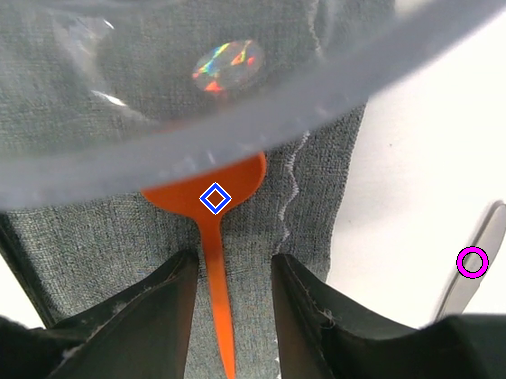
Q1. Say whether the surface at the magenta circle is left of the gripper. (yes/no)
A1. No.

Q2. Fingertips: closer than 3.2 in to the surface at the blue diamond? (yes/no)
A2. Yes.

